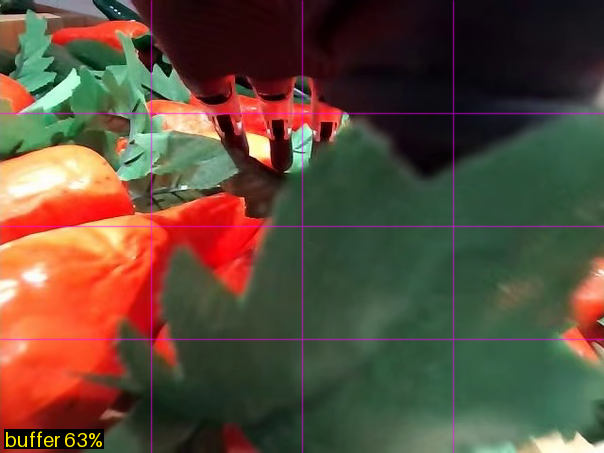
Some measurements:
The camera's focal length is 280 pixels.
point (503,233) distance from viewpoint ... 2.4 inches
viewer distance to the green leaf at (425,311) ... 2.6 inches
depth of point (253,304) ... 3.0 inches
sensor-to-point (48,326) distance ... 3.0 inches
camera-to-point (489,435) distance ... 2.8 inches
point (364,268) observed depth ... 2.6 inches
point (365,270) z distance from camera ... 2.6 inches
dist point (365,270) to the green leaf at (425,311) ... 0.7 inches
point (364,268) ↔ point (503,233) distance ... 1.2 inches
